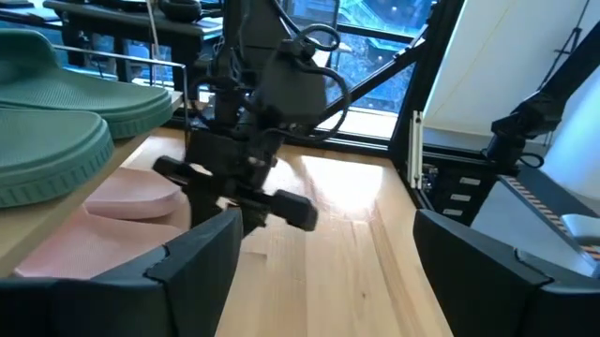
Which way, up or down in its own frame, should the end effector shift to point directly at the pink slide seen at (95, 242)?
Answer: Down
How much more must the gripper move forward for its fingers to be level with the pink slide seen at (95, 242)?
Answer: 0.186m
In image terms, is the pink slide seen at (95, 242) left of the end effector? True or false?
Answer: True
